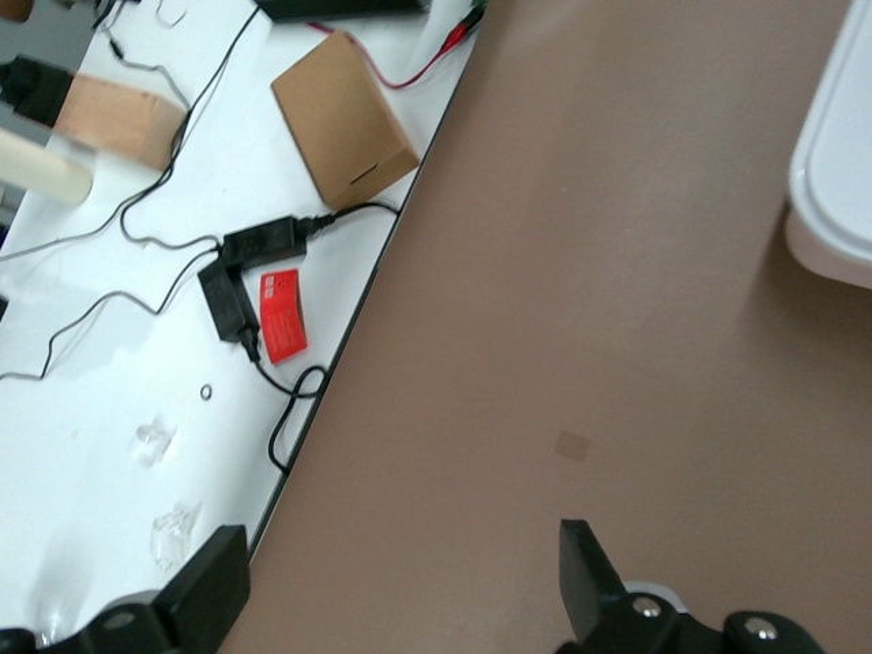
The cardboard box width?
about 0.127m
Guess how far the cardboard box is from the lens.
about 0.623m
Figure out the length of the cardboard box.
about 0.200m
